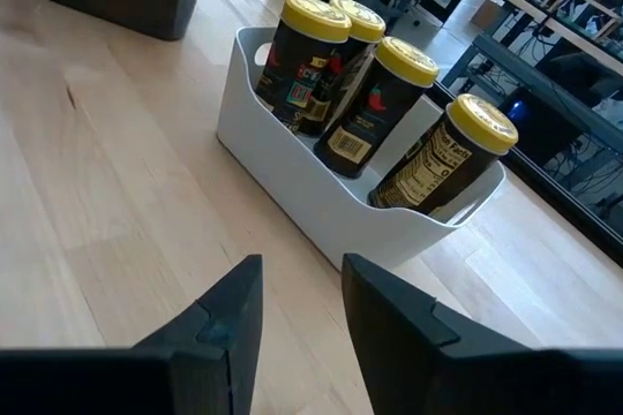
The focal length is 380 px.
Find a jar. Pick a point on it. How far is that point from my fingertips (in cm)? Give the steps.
Where the fingertips would meet: pixel (308, 270), depth ~ 10.9 cm
Jar: pixel (472, 136), depth ~ 23.9 cm
Forward = object depth - fingertip depth = 23.9 - 10.9 = 13.0 cm
Right of the fingertips ~ 11.8 cm
Down from the fingertips ~ -6.3 cm
Distance = sqrt(forward**2 + right**2 + down**2) = sqrt(13.0**2 + 11.8**2 + (-6.3)**2) = 18.7 cm
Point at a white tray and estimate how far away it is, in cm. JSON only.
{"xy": [384, 234], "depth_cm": 22.0}
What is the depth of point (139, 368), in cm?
3.5
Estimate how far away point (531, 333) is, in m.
0.297
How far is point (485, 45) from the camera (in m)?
2.949
